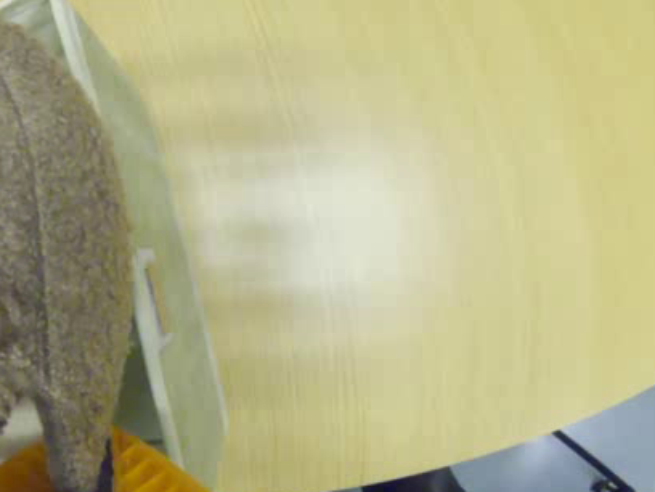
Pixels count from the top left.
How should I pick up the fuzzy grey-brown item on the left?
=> Grasp it gently; it looks soft.
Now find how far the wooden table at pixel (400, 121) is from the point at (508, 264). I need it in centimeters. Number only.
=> 13.5
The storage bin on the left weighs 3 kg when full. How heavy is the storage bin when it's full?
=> 3 kg
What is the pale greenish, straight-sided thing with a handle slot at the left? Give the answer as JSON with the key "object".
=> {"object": "storage bin"}
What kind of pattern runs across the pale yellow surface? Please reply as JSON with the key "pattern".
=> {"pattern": "wood grain"}
